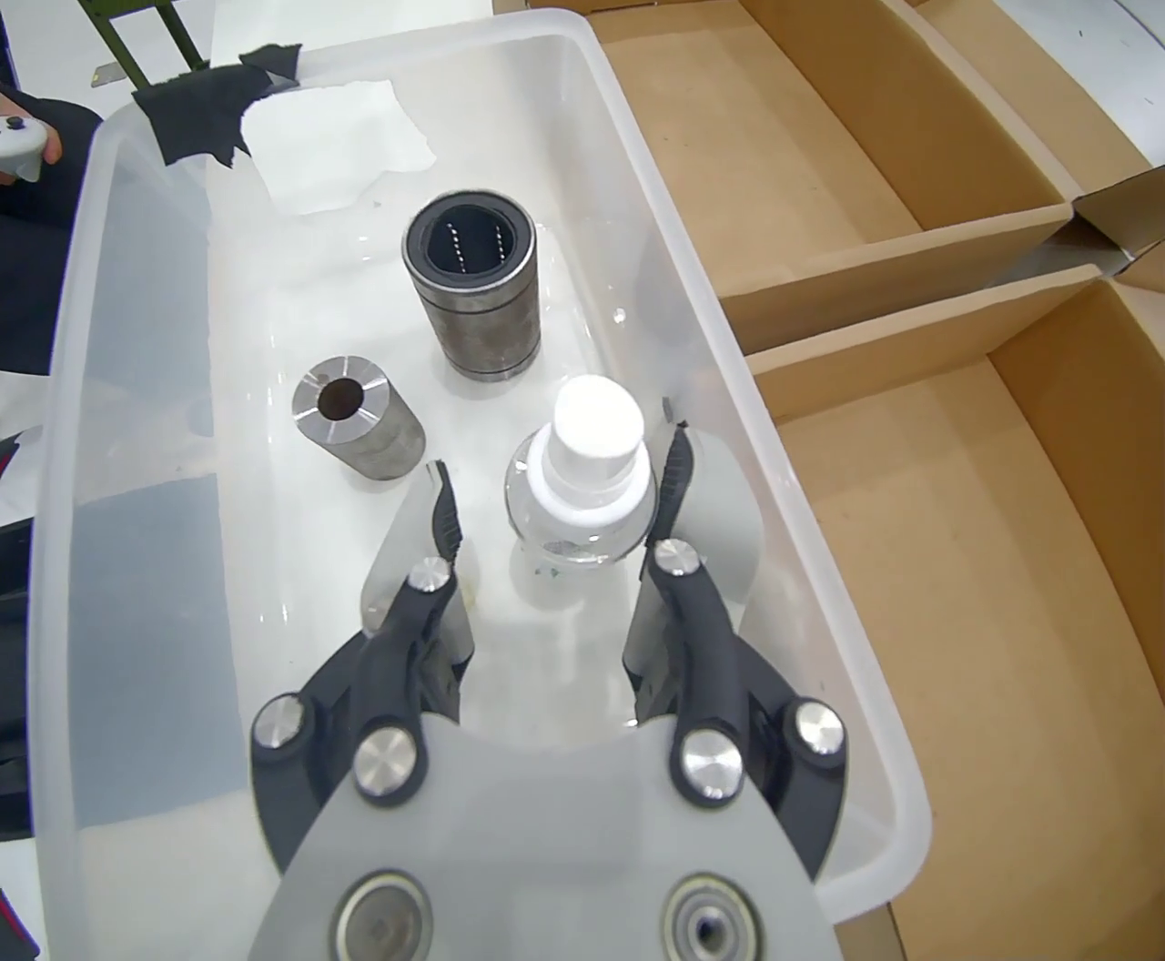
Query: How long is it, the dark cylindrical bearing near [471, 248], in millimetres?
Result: 80 mm.
